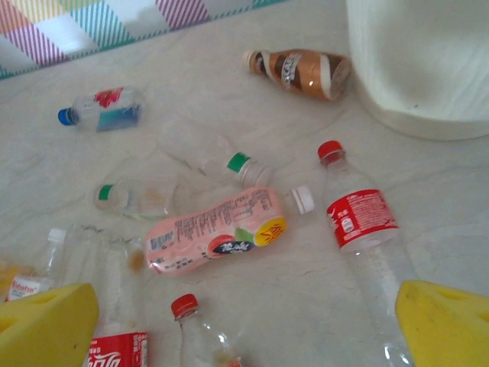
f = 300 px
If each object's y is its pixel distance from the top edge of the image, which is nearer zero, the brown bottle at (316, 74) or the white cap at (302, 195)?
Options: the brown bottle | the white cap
the brown bottle
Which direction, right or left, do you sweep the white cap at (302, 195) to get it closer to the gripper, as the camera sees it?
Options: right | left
left
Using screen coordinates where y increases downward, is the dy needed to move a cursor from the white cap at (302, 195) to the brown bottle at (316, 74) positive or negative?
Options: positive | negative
negative
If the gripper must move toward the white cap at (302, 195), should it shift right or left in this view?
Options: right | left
right
